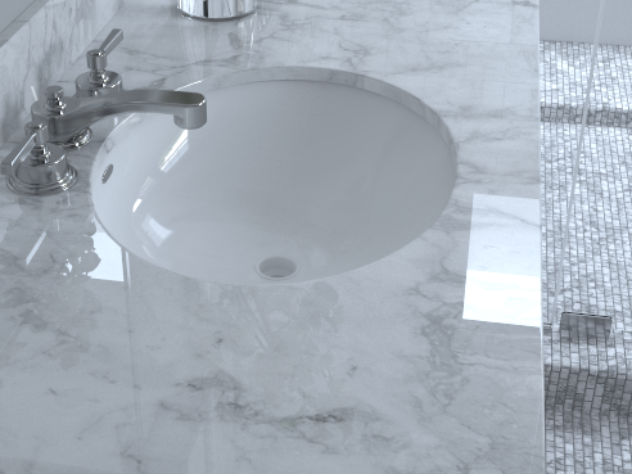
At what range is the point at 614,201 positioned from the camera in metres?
4.16

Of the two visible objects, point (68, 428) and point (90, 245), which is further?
point (90, 245)

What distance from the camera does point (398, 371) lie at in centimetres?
98

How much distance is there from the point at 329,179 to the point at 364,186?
5cm

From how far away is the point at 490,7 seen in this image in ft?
5.67

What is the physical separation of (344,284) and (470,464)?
0.85ft

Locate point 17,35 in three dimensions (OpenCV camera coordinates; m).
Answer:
(-0.35, -0.24, 1.33)

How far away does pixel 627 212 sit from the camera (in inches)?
162

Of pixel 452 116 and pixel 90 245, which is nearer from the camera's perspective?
pixel 90 245

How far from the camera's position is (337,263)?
138cm

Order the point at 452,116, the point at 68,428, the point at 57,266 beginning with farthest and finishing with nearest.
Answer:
the point at 452,116 → the point at 57,266 → the point at 68,428

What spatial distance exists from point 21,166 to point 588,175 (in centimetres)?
334

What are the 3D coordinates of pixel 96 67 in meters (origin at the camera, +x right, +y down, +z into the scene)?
(-0.27, -0.21, 1.39)

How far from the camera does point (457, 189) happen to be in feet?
4.10

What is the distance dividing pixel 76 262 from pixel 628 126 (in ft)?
12.1

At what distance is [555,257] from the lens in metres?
4.04

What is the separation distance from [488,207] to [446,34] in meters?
0.49

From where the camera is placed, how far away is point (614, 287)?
12.8 feet

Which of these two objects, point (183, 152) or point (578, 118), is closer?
point (183, 152)

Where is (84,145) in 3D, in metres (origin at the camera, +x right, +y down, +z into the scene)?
(-0.27, -0.11, 1.32)

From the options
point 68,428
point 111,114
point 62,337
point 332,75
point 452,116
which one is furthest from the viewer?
point 332,75

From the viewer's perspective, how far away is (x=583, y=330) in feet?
7.59

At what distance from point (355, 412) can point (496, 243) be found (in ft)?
1.00
